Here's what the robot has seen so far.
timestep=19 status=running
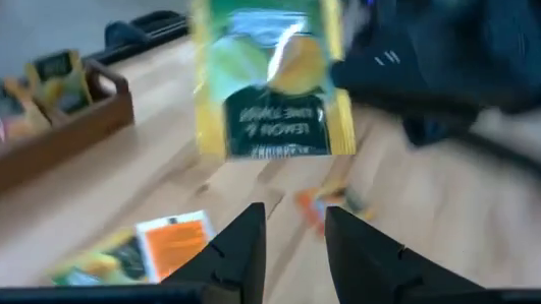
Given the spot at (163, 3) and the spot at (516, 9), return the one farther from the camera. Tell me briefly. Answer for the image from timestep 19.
The spot at (163, 3) is deeper.
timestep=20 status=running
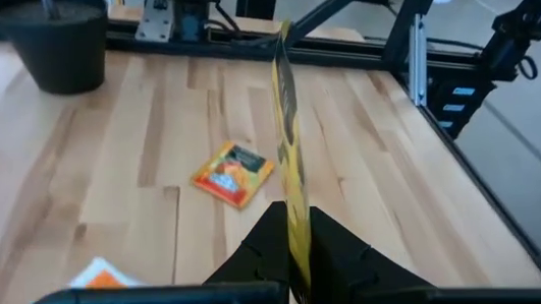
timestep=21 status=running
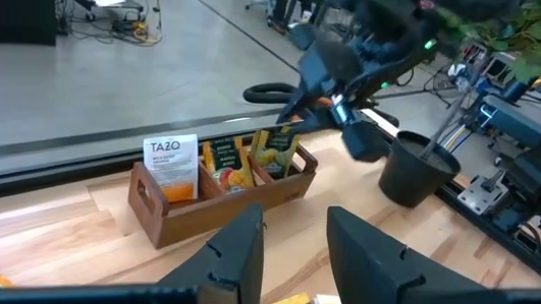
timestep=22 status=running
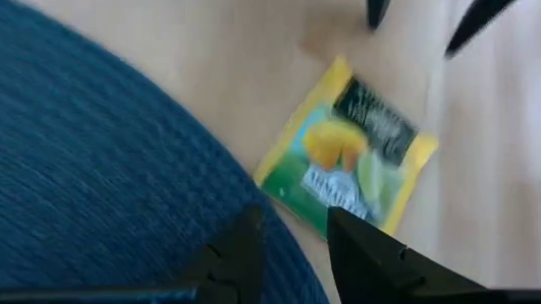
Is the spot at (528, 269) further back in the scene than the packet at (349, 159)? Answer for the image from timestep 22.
yes
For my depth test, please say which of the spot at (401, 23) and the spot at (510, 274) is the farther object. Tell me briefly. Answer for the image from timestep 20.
Farther: the spot at (401, 23)
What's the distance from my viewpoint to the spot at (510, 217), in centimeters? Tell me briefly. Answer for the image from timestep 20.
Looks like 37.9 cm.
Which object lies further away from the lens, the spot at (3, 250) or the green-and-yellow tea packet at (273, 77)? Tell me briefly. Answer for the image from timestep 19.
The spot at (3, 250).
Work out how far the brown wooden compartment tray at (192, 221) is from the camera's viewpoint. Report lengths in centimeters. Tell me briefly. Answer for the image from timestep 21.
Approximately 36.0 cm.
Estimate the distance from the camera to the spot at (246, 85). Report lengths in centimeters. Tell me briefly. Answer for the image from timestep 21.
The spot at (246, 85) sits about 283.6 cm away.
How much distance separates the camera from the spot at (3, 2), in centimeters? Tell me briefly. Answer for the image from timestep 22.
10.5 cm.
